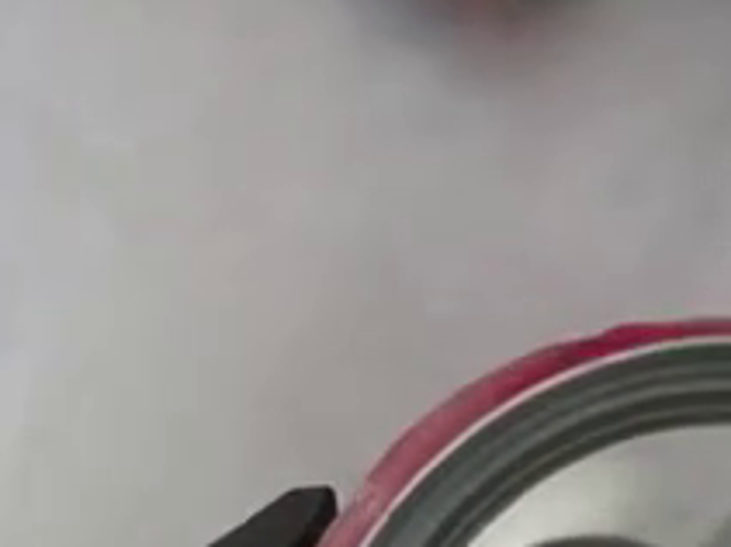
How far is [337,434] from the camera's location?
19.6 cm

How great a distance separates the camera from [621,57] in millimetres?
196

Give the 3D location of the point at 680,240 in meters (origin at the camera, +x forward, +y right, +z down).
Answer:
(0.189, 0.054, -0.006)

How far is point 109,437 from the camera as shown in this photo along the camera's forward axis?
8.00 inches

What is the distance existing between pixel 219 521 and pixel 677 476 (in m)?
0.133

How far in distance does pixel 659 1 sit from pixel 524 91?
0.094 feet

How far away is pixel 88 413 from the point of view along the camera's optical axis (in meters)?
0.205

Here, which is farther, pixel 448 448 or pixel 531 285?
pixel 531 285

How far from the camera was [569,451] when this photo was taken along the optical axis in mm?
77

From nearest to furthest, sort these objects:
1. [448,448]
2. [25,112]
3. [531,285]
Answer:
1. [448,448]
2. [531,285]
3. [25,112]

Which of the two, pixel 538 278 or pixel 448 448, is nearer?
pixel 448 448

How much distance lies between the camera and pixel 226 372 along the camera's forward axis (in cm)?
20.1

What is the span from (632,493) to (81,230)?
5.94 inches

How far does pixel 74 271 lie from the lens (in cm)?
20.9

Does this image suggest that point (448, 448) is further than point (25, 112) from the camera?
No

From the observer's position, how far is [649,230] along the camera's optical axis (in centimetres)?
19.0

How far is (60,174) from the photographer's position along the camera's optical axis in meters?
0.212

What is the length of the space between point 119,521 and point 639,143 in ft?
0.363

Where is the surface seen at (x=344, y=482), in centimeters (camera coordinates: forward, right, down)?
(19.4, -0.3, 3.6)

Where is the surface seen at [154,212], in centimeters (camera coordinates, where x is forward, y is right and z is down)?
(20.8, -3.5, -1.0)

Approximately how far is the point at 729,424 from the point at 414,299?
12.1 cm

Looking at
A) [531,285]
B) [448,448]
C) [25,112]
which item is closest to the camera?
[448,448]
